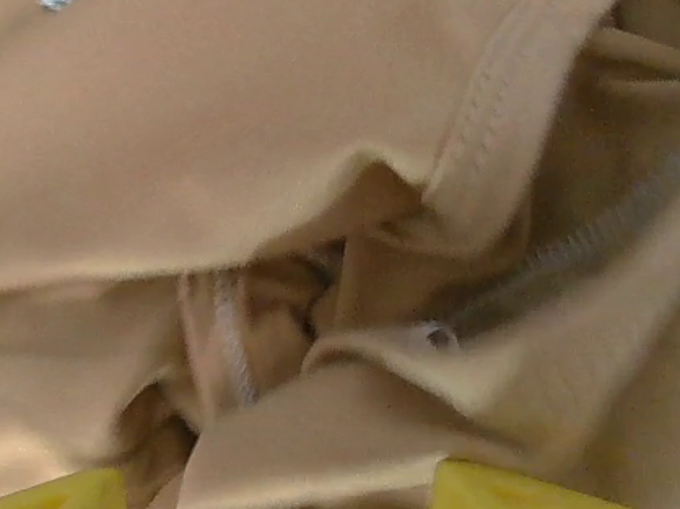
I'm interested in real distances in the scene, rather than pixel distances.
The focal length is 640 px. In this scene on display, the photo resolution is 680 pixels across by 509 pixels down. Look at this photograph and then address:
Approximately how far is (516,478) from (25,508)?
0.063 metres

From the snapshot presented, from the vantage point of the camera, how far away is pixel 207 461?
105 mm

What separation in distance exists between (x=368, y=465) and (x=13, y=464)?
75mm

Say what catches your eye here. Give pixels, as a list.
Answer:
- t-shirt (156, 109)

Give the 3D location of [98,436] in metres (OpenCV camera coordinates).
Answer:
(-0.047, 0.036, 0.119)

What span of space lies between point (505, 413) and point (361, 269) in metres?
0.041

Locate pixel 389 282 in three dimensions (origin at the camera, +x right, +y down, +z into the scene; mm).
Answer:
(9, 5, 124)

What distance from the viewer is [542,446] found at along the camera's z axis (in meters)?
0.095

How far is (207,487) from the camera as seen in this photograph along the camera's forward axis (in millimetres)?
102

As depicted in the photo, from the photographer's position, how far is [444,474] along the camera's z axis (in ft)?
0.293

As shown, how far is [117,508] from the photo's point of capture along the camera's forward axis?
88mm

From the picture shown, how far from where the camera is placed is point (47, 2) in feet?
0.499

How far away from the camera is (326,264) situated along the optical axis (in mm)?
132

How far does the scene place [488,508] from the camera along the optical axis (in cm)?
7.7
